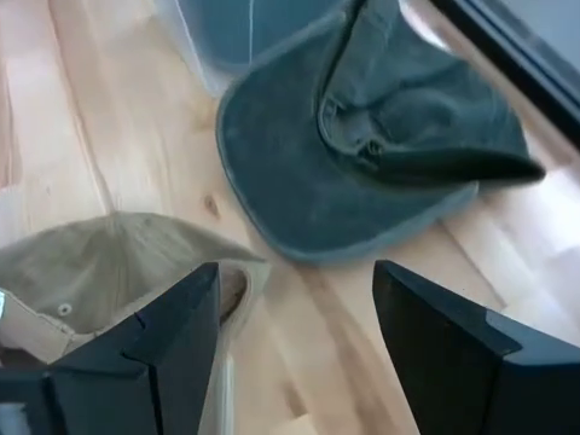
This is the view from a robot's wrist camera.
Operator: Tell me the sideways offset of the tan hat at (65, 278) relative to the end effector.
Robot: 14 centimeters left
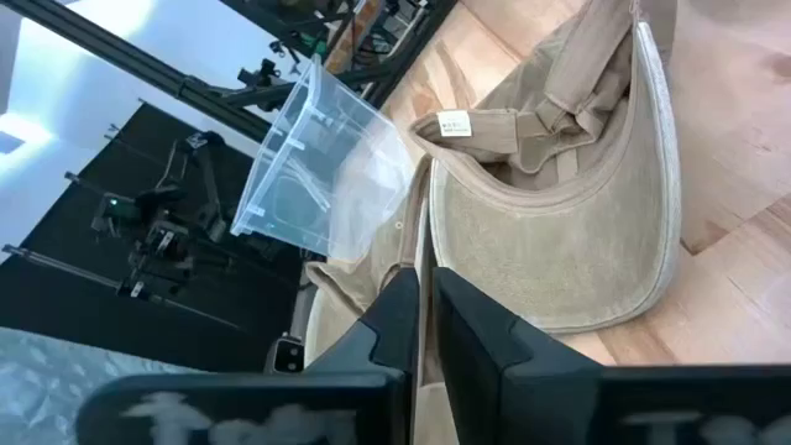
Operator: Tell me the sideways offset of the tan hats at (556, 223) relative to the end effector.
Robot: 9 centimeters right
